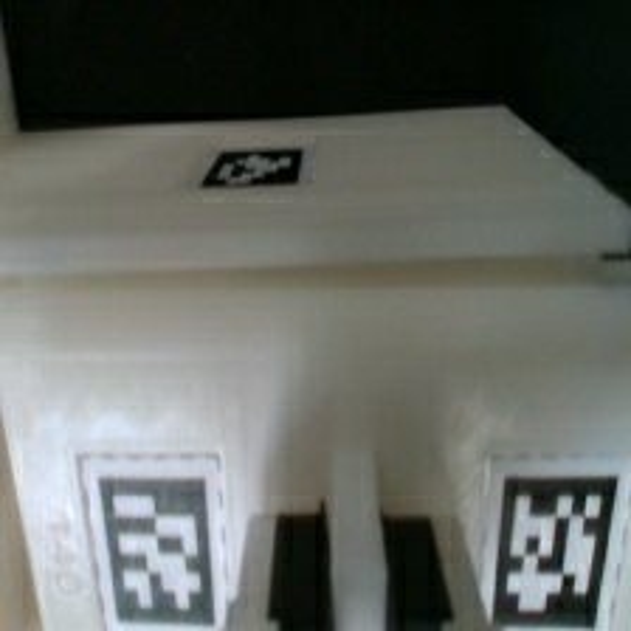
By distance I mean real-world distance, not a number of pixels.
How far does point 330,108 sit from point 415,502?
6.9cm

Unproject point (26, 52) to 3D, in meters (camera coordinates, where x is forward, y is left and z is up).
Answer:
(0.123, 0.081, 0.040)

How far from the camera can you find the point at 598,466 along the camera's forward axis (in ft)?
0.247

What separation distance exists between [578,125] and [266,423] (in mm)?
100

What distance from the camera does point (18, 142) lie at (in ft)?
0.401

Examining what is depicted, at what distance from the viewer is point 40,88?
0.125 metres

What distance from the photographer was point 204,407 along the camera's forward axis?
7.3 centimetres

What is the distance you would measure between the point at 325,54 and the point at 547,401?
2.96 inches

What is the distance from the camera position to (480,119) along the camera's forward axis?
0.116 m

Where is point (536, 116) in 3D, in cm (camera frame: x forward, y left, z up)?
(12.1, -5.9, 3.0)

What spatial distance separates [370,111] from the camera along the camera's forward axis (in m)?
0.122

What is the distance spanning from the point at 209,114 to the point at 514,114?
0.274 feet

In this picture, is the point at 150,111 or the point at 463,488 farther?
the point at 150,111

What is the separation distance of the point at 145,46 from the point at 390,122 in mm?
67

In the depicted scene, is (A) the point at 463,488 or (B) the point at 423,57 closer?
(A) the point at 463,488

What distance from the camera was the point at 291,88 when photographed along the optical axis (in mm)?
122

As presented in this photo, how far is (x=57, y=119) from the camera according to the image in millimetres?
127

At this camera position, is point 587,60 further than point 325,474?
Yes

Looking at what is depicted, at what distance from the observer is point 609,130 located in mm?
121

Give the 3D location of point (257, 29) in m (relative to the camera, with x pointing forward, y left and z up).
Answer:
(0.119, 0.017, 0.042)
